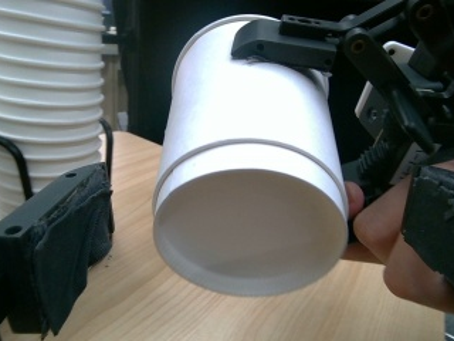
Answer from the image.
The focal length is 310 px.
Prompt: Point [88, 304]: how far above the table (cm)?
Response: 0.0

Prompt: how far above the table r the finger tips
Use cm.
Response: 16.4

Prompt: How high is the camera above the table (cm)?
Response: 21.5

